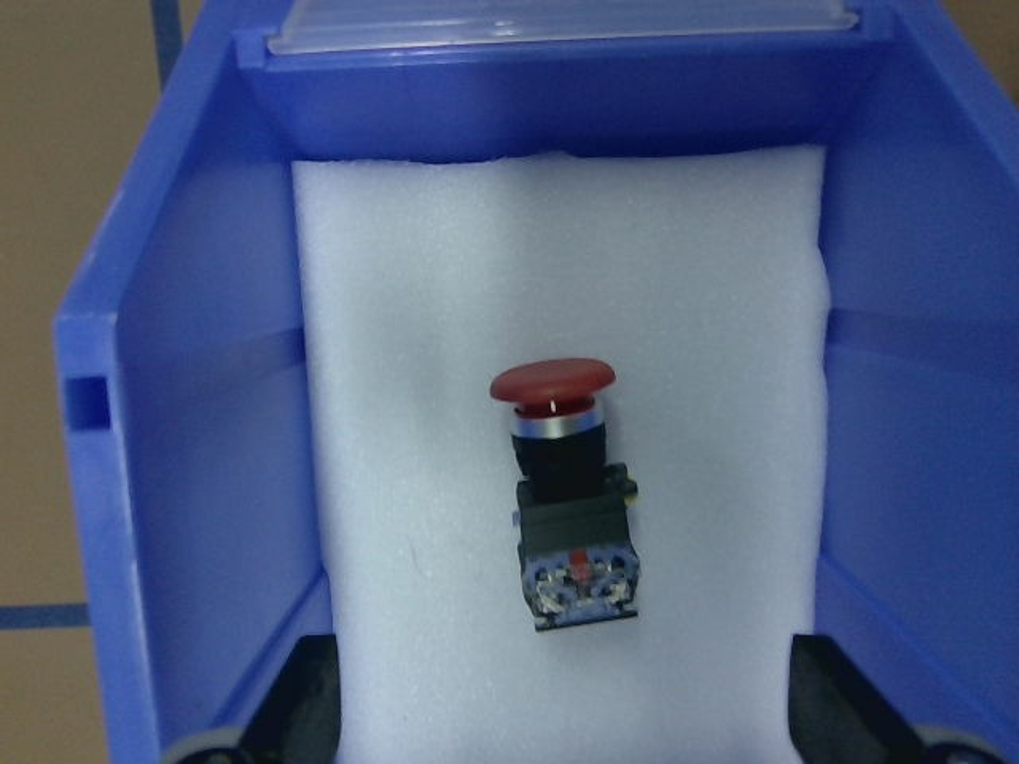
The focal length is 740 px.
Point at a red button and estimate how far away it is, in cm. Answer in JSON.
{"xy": [546, 389], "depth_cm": 21.0}
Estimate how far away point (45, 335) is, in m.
0.28
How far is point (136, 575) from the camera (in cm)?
14.5
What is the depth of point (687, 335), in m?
0.24
